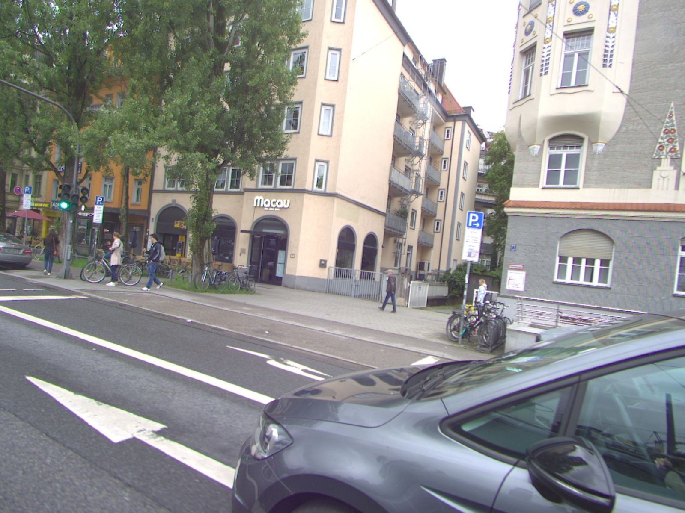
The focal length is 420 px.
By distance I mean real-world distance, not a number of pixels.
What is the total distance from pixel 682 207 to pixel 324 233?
1502 centimetres

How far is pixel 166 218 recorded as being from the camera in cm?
2940

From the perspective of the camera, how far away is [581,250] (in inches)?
693

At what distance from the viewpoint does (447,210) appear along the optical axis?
4236cm

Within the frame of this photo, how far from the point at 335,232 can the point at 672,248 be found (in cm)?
1438

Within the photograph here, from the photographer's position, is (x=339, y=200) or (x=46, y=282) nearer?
(x=46, y=282)

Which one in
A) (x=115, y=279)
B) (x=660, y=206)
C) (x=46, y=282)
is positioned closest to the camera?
(x=46, y=282)

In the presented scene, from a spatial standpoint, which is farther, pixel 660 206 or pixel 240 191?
pixel 240 191

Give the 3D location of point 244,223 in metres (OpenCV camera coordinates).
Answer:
(-5.78, -1.85, 24.50)

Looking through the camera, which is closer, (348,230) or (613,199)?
(613,199)

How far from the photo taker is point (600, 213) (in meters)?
17.1

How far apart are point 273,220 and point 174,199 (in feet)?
31.8

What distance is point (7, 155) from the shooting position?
21.2m

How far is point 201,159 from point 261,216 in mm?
10444

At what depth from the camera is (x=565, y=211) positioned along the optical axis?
695 inches

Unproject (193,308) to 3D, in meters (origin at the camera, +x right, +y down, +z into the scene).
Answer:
(-3.97, 1.32, 11.02)

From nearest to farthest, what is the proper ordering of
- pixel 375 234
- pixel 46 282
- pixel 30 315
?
pixel 30 315, pixel 46 282, pixel 375 234

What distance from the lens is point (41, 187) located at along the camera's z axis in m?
37.7

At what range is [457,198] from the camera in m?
42.0

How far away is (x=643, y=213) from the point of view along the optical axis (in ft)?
54.0

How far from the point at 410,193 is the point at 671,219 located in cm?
1948

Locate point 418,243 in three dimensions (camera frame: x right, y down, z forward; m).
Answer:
(6.82, -1.15, 38.88)

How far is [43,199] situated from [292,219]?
28.8 metres
